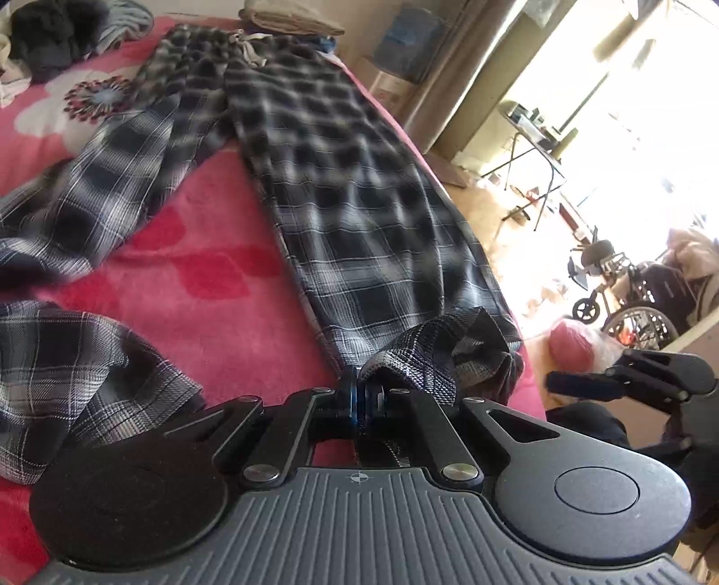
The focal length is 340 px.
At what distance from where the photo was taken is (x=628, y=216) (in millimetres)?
1933

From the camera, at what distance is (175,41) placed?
37.0 cm

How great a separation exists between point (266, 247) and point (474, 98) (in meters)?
1.847

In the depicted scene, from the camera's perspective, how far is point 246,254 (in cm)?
24.1

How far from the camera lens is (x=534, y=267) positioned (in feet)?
5.690

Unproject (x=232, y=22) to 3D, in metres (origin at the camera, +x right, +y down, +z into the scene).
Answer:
(-0.309, -0.659, 0.566)

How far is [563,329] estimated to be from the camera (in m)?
1.344

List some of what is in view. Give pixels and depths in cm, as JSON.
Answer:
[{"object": "plaid pajama pants", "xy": [360, 189], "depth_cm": 33.3}, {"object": "pink floral blanket", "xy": [216, 315], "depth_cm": 20.3}]

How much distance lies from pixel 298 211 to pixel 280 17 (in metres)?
0.602

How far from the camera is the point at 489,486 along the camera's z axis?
0.199 ft

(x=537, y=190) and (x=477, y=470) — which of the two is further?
(x=537, y=190)

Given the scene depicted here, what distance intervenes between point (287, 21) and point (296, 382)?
74.8cm

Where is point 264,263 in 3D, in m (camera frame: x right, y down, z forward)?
(-0.072, -0.025, 0.244)

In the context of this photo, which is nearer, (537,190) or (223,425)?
(223,425)

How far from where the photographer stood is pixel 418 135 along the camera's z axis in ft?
5.382

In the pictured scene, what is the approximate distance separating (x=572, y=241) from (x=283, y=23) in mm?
2545

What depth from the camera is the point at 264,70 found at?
0.413 meters

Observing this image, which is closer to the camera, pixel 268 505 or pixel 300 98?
pixel 268 505
